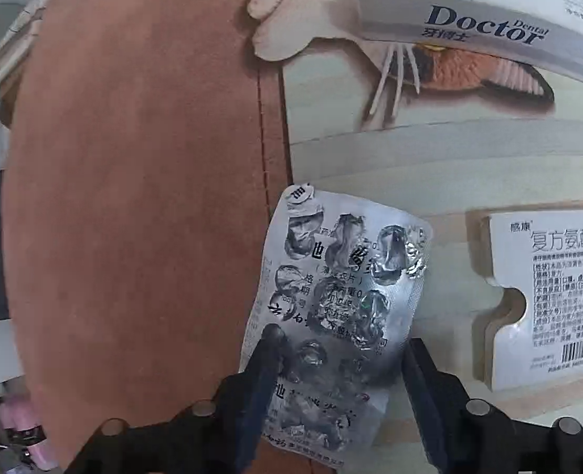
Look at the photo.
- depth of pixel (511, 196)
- 0.111 m.
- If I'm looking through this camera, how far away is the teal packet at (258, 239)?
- Can't see any teal packet.
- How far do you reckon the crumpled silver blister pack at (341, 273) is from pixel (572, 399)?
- 0.133 m.
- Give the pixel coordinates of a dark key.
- No dark key visible.
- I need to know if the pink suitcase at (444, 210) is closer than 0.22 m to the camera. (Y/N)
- Not in the image.
